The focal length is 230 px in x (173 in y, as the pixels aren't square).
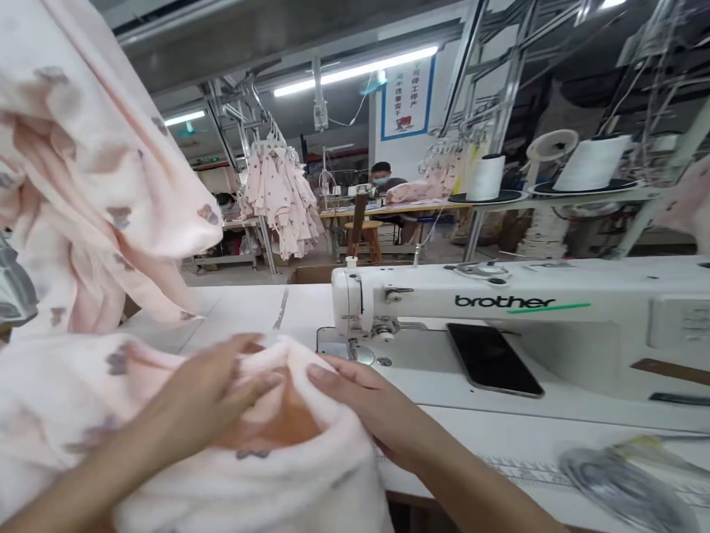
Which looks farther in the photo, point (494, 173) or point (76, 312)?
point (494, 173)

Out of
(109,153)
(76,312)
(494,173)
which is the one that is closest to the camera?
(109,153)

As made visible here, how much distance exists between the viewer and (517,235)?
10.098 feet

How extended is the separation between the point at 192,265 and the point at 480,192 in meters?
2.54

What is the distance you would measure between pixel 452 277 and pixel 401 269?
0.06 meters

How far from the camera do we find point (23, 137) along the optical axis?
148mm

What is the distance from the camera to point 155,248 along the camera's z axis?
24.5 cm

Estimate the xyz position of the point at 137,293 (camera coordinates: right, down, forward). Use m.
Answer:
(-0.339, 0.062, 0.278)

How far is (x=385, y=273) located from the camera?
14.58 inches

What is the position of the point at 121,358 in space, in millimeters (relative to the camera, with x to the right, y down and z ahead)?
(-185, 105, 138)

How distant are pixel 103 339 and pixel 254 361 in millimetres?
138

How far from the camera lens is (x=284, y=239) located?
6.454ft

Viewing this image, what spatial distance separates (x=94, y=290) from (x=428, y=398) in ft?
1.88

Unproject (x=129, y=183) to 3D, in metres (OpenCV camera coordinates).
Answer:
(-0.254, -0.134, 0.195)

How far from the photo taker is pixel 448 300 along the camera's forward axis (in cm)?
35.7

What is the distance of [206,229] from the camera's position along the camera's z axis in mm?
295

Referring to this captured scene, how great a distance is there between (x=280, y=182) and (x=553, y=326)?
1735mm

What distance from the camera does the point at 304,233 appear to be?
6.658ft

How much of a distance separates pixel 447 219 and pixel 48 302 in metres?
2.80

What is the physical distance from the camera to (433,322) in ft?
1.93

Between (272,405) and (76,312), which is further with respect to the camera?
(76,312)

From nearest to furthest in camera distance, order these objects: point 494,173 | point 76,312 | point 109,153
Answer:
point 109,153 → point 76,312 → point 494,173
